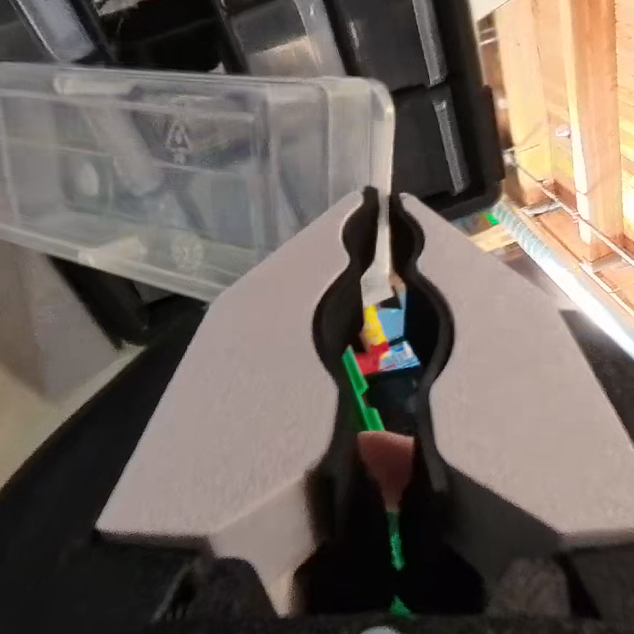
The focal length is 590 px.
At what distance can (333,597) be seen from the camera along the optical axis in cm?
18.3

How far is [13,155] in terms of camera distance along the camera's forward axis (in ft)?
0.59

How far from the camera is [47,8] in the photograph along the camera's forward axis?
219 millimetres

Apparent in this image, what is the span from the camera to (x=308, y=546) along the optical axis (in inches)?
3.00

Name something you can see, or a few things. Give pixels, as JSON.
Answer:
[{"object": "clear plastic drawer", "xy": [152, 172]}]
